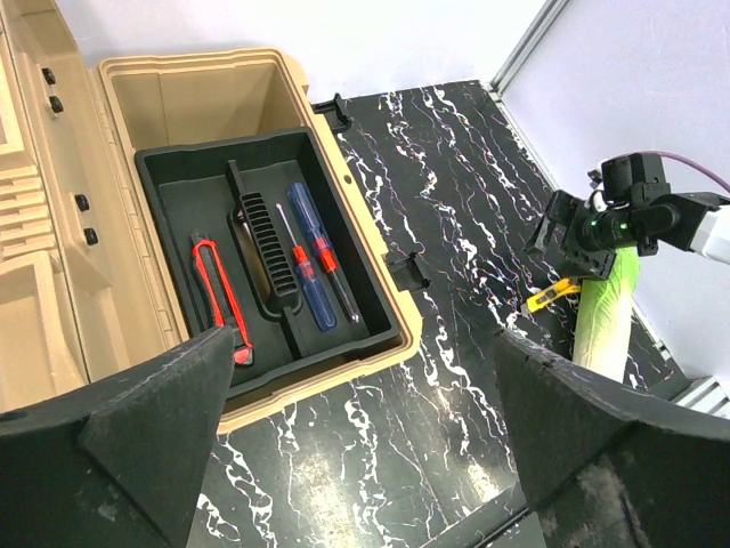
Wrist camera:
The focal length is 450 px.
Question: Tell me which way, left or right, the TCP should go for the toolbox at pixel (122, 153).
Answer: left

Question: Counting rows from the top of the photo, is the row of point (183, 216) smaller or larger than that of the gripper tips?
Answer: smaller

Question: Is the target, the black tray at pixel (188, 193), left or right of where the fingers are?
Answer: left

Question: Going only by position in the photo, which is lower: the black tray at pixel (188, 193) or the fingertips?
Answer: the fingertips

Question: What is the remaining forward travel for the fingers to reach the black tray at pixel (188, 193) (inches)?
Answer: 12.9

